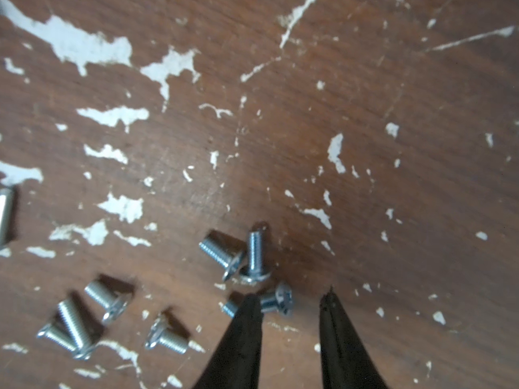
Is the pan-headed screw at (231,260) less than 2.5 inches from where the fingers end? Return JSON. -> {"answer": true}
